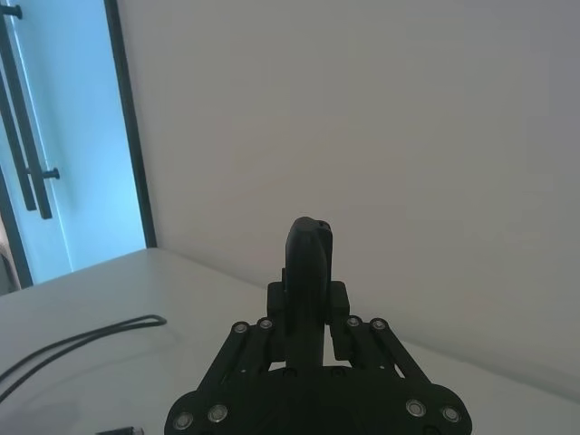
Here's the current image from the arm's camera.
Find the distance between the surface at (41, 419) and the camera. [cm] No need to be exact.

31 cm

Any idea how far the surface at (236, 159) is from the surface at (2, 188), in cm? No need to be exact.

154 cm

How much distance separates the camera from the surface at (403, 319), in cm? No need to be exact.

42 cm

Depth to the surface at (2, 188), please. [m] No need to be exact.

1.53 m

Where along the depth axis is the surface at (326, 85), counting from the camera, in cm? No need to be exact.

41 cm

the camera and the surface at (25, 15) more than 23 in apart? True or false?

true

